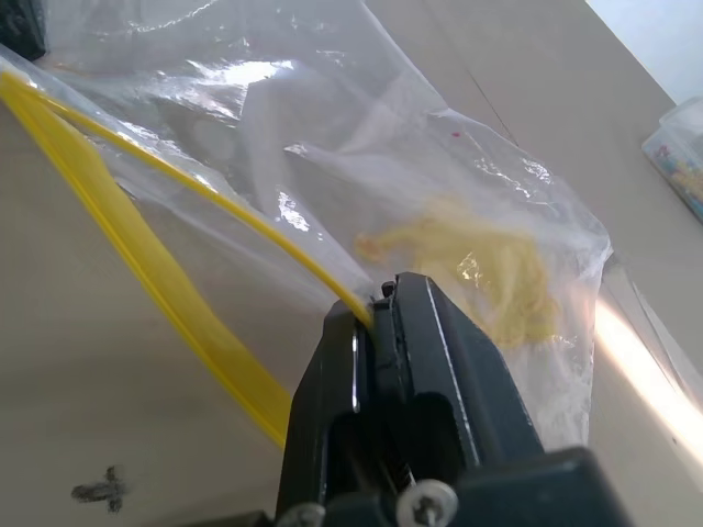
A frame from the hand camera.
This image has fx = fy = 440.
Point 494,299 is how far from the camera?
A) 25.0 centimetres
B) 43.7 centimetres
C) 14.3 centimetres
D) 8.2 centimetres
C
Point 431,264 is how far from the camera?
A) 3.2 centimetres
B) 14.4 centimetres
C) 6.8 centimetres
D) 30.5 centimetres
B
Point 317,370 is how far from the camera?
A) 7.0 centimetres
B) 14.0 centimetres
A
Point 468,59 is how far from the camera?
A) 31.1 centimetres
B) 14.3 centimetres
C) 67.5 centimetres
A
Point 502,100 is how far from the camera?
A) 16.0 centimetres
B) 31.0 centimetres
B
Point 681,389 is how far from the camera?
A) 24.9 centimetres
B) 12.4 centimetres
A
